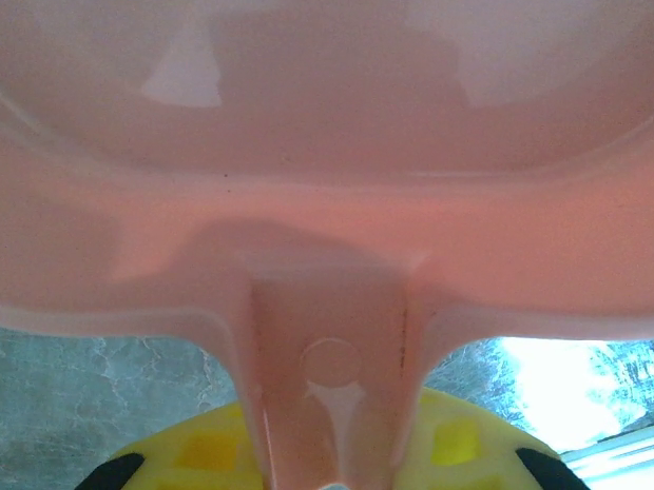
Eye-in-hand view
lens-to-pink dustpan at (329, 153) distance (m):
0.08
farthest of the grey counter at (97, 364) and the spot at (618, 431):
spot at (618, 431)
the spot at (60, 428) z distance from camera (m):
0.19
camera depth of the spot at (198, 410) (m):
0.18
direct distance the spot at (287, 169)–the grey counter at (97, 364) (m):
0.12
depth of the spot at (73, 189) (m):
0.07
